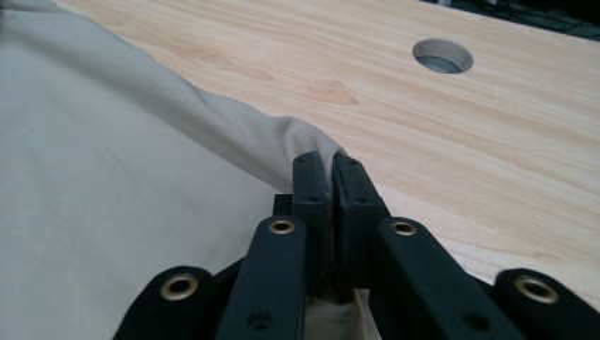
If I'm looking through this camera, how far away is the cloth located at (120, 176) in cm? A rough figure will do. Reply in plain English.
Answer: From the lens, the cloth located at (120, 176) is about 16 cm away.
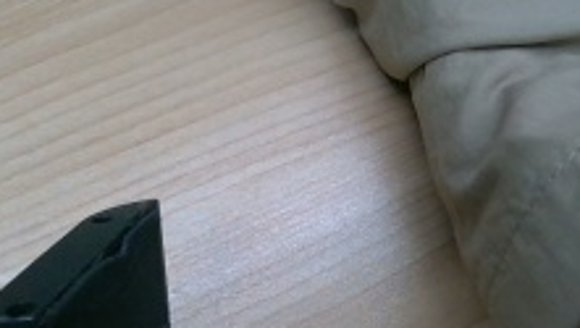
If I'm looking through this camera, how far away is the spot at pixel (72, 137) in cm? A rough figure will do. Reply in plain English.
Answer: From the lens, the spot at pixel (72, 137) is about 16 cm away.
